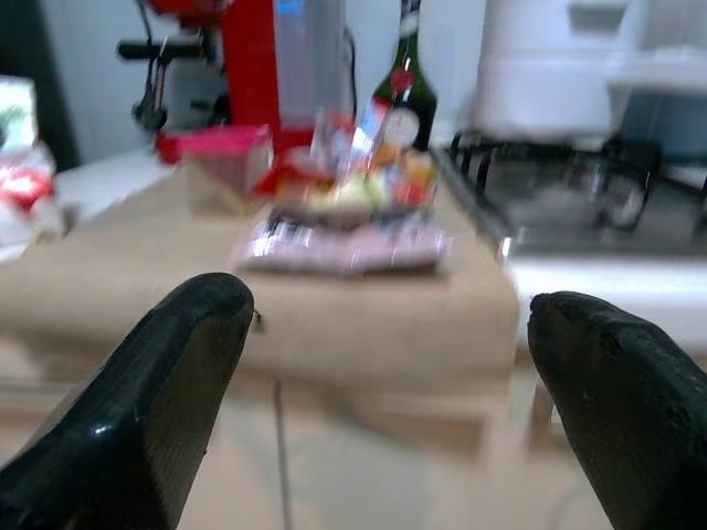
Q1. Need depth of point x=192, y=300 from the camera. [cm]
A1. 7.9 cm

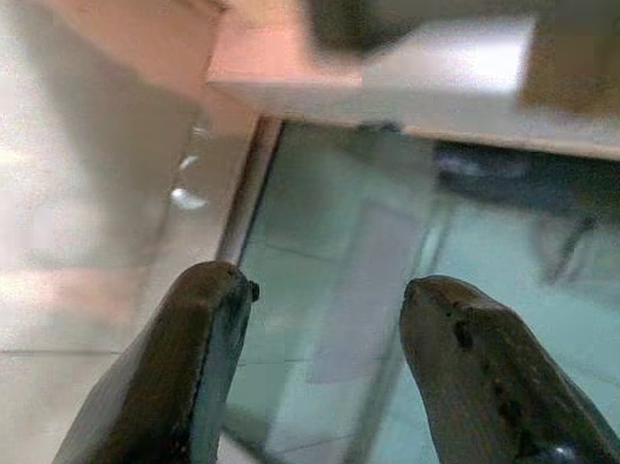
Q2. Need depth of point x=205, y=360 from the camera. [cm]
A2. 6.6 cm

